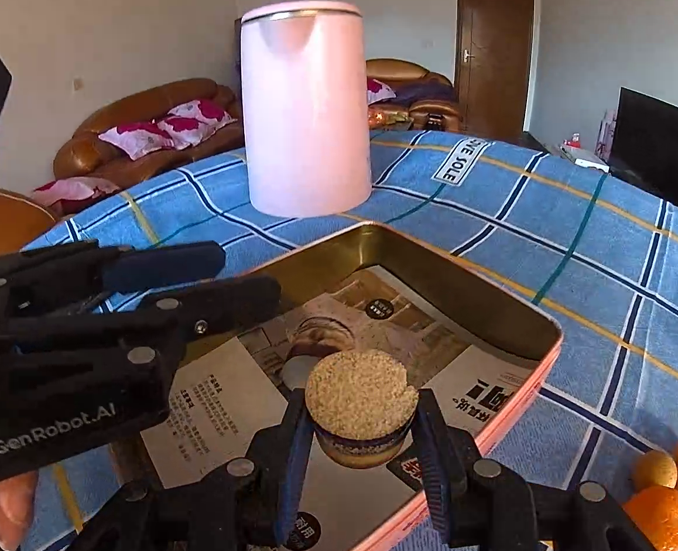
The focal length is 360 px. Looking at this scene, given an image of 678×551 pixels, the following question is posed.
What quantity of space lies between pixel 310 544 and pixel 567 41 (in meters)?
3.745

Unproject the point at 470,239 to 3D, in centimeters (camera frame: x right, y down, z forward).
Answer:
(11.7, -3.3, 30.7)

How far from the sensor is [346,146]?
1.102ft

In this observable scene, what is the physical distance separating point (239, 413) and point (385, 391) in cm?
10.5

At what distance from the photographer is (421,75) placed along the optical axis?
328.9 centimetres

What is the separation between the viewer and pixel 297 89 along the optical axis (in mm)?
292

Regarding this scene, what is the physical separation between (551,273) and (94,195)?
4.839 feet

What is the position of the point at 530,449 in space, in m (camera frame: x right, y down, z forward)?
(0.094, 0.085, 0.144)

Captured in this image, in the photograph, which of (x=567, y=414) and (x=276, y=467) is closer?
(x=276, y=467)

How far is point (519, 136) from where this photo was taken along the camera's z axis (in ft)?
12.382

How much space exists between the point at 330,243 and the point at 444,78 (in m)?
3.831

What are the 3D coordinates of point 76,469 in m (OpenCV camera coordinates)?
(-0.149, 0.102, 0.138)

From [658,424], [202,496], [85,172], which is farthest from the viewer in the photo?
[85,172]

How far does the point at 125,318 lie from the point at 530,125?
15.068ft

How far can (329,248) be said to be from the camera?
0.232 metres

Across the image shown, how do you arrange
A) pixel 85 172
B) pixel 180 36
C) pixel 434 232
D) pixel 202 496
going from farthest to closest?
pixel 180 36
pixel 85 172
pixel 434 232
pixel 202 496

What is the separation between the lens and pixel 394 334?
0.216 metres

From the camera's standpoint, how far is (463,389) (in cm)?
17.7

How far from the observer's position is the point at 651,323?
8.09 inches

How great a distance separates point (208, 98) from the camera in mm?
2935

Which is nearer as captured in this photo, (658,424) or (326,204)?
(658,424)

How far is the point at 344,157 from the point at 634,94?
1.904 m

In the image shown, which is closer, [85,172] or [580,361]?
[580,361]
